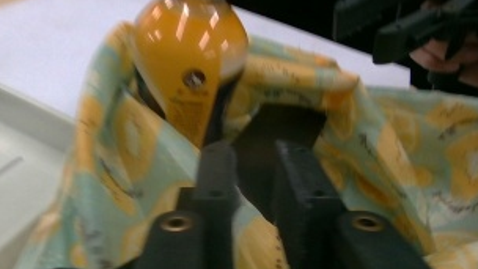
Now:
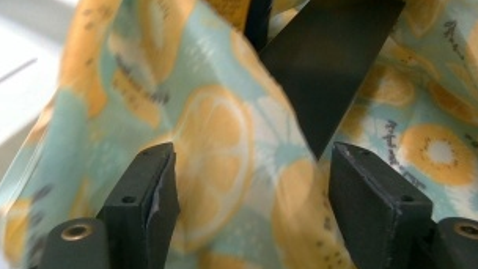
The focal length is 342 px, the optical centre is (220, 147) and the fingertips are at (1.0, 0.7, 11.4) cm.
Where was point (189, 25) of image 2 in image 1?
[160, 140]
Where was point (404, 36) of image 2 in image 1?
[331, 138]
